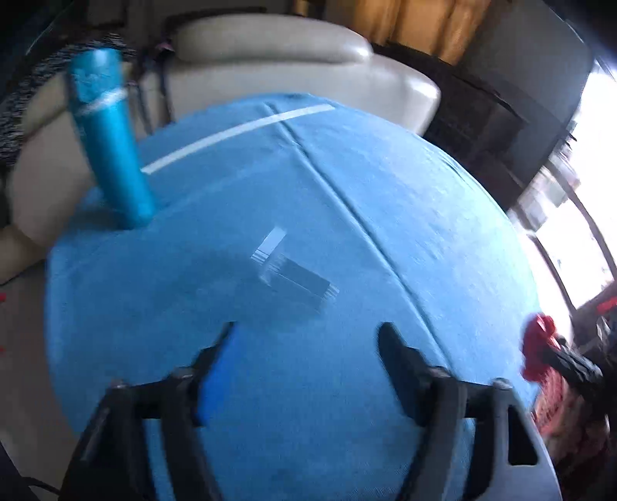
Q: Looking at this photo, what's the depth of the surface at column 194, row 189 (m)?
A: The depth is 0.282 meters.
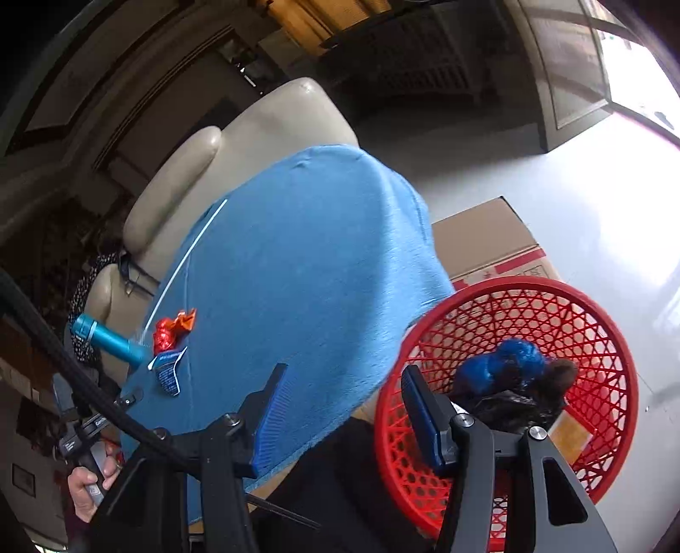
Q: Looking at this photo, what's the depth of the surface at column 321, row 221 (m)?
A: The depth is 0.331 meters.
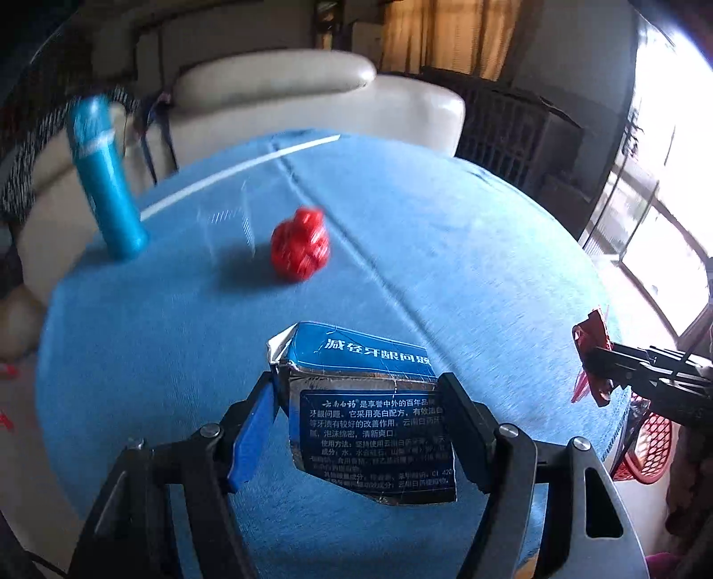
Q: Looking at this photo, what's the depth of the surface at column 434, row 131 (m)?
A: The depth is 0.706 meters.
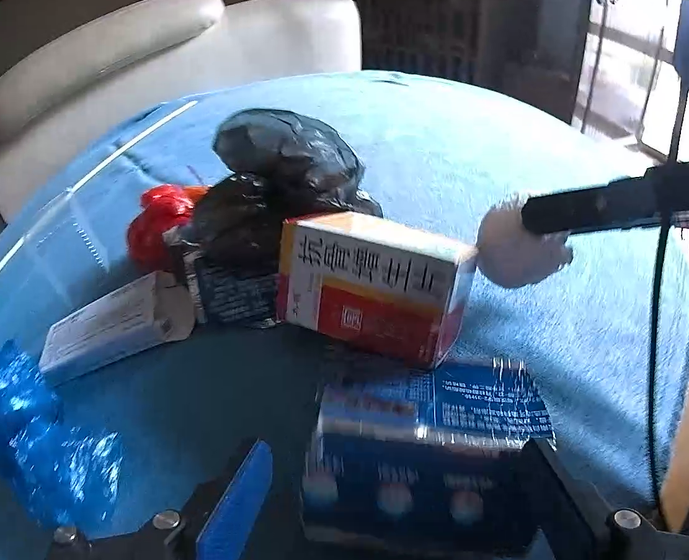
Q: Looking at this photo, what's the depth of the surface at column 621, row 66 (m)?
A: The depth is 1.104 meters.
